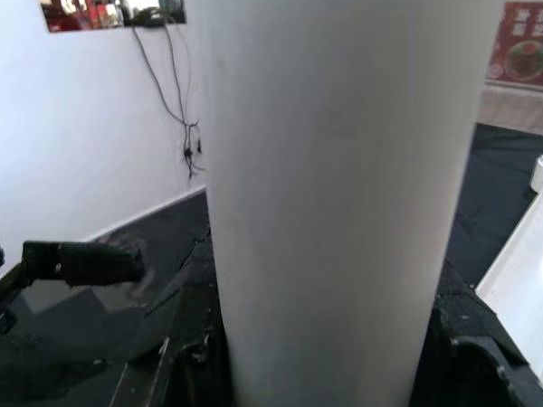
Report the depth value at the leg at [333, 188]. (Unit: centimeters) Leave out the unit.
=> 5
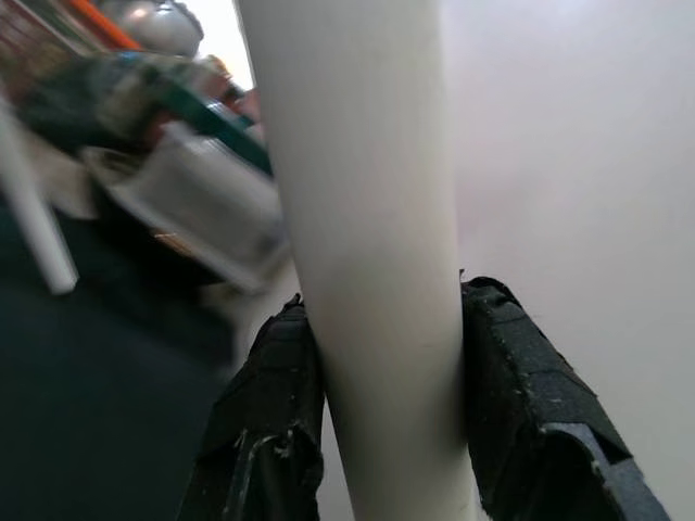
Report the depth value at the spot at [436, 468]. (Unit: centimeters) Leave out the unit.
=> 8
